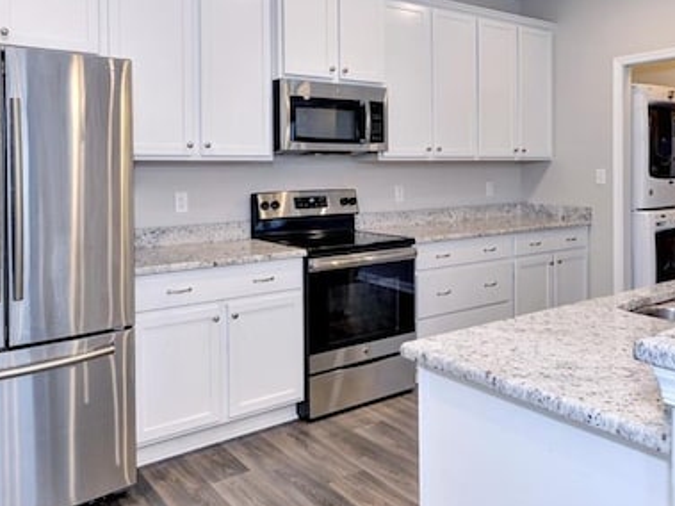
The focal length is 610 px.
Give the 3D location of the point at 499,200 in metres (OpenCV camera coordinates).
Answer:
(1.30, -0.43, 4.87)

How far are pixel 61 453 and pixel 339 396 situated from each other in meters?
1.42

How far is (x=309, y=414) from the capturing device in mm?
3182

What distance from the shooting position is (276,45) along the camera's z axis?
125 inches

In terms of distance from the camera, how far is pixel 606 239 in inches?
174

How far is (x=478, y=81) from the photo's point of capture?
4165 mm

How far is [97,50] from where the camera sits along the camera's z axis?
8.73 feet

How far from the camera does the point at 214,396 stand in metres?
2.87

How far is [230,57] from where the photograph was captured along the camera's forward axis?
3045 millimetres

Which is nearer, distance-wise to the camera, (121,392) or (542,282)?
(121,392)

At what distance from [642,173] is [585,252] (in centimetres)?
69

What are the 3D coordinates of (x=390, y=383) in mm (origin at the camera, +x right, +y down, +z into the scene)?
(301, 726, 3488)

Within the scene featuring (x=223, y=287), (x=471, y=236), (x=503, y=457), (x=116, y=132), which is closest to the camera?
(x=503, y=457)

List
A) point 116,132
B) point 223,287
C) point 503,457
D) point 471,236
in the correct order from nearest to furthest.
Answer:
1. point 503,457
2. point 116,132
3. point 223,287
4. point 471,236

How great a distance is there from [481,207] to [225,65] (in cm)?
248

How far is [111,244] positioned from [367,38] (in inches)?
77.9

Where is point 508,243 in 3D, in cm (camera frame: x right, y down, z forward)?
(114, -7, 405)

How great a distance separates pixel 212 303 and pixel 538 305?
8.15 ft

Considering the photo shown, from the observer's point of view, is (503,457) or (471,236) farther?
(471,236)

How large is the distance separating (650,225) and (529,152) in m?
1.02

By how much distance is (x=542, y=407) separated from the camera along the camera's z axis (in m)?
1.06

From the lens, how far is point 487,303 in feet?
13.1

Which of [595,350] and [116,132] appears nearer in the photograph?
[595,350]
